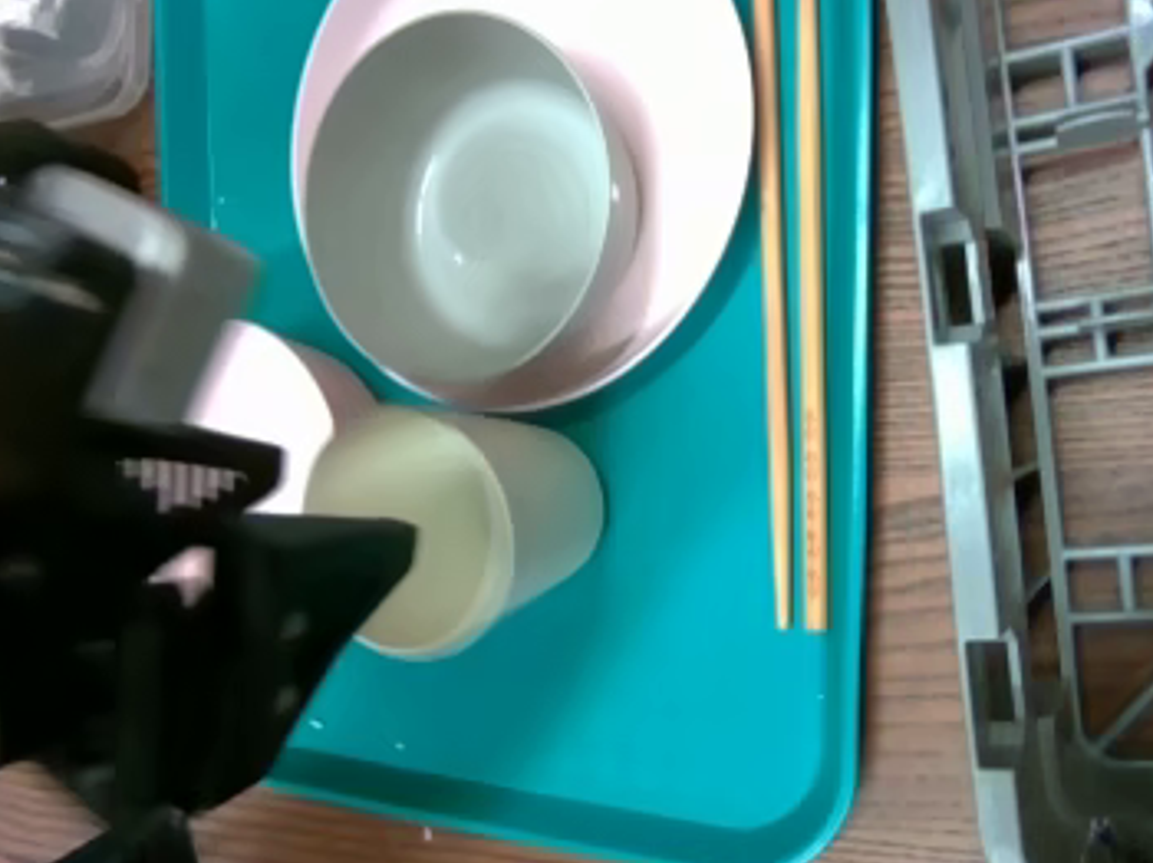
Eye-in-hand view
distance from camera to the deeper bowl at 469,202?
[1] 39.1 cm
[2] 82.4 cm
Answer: [1] 39.1 cm
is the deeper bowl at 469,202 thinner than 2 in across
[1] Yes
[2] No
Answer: [2] No
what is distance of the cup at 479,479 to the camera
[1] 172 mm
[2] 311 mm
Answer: [2] 311 mm
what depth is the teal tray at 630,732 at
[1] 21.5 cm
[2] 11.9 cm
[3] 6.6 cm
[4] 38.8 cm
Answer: [4] 38.8 cm
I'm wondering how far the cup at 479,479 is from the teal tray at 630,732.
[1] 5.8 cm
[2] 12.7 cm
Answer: [2] 12.7 cm
